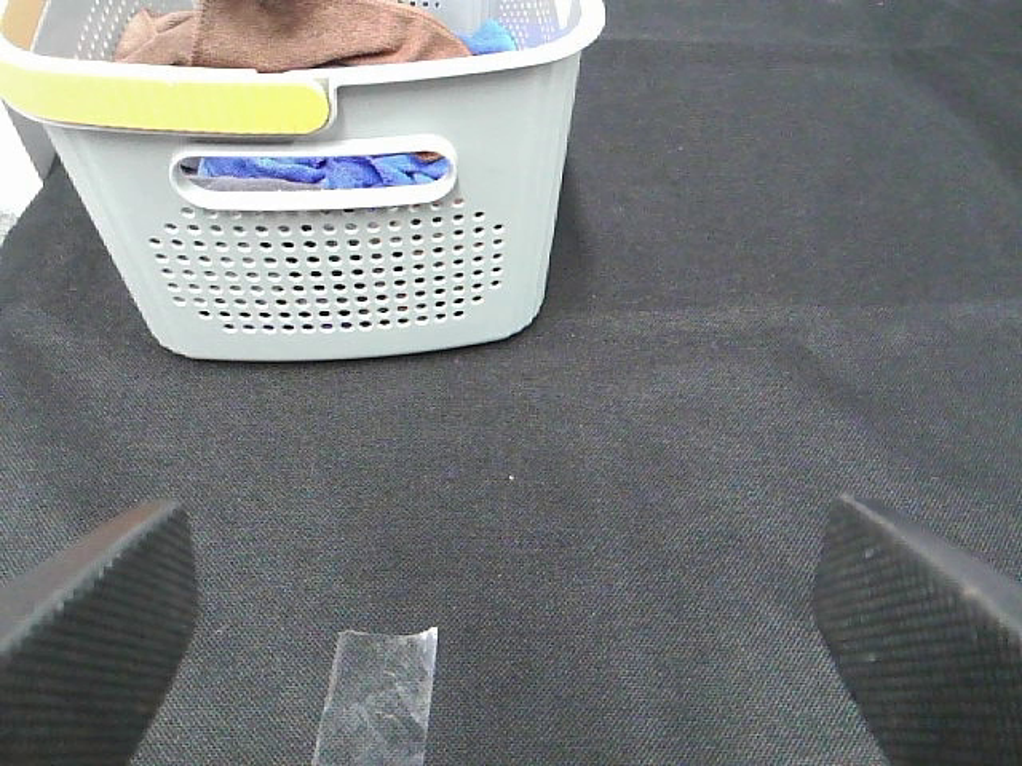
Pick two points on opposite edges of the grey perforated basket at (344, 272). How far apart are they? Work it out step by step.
Physical size ≈ 22.1 cm
Edges: (72, 180), (559, 180)
Size in the image = 559 − 72 = 487 px
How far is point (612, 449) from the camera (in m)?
0.430
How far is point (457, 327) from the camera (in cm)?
45.3
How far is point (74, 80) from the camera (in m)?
0.300
